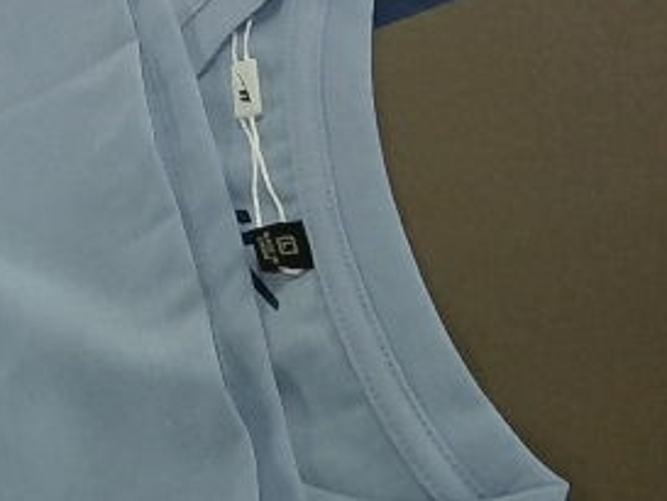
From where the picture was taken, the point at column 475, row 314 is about 291 millimetres away.
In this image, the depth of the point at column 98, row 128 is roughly 340 millimetres.
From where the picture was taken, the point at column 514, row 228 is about 296 millimetres away.
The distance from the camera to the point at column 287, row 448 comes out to 289 millimetres.
